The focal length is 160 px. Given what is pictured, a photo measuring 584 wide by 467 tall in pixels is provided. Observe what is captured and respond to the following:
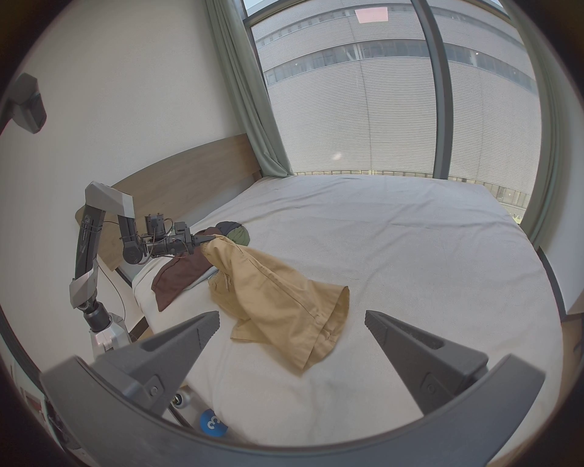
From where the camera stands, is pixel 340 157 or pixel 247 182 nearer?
pixel 340 157

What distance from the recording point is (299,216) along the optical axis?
2.559 ft

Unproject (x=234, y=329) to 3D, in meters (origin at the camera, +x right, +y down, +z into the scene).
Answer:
(-0.148, 0.251, 0.364)

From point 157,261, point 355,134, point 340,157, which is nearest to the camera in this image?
point 157,261

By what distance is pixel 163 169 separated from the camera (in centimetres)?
79.8

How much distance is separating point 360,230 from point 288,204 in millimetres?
462

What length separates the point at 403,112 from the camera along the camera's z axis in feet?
2.708

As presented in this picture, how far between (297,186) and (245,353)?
1.064 metres

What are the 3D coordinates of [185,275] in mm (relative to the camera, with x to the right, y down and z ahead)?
(-426, 165, 549)

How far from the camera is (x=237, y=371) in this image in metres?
0.281

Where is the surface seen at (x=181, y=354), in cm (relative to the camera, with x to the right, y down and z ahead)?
(-4.8, 5.3, 5.0)

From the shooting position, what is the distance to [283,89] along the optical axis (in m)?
1.067

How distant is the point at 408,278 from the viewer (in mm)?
373

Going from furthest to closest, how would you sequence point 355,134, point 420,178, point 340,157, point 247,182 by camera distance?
point 247,182, point 340,157, point 355,134, point 420,178

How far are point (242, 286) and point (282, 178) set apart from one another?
1.219m

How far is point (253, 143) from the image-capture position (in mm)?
1283

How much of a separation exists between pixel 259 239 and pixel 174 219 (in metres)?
0.674

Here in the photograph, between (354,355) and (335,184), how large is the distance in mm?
987

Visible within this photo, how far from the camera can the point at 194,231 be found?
0.883 meters

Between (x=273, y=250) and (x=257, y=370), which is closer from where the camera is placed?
(x=257, y=370)

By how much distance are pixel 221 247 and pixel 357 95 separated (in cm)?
138.2

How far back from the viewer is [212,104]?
3.349 feet

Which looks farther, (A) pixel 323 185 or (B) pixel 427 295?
(A) pixel 323 185
